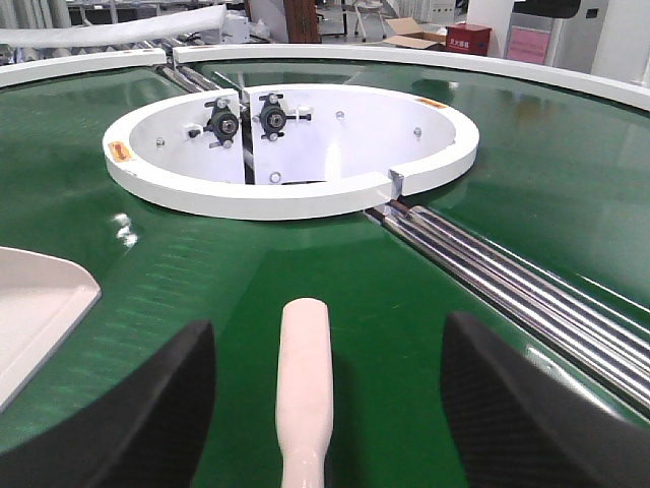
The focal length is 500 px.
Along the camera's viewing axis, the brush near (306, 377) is 344 mm out.
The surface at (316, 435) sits 301 mm from the camera.
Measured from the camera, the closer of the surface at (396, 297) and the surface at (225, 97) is the surface at (396, 297).
